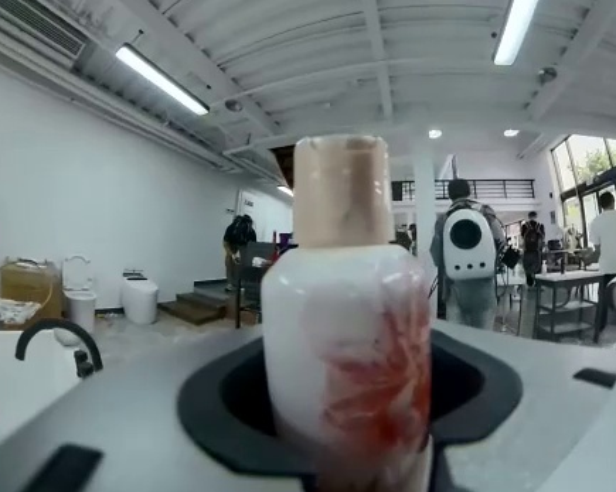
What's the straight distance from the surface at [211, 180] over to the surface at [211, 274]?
1.85 m.
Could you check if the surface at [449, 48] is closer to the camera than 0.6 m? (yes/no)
No.
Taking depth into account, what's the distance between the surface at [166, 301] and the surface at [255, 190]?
3.18 m.
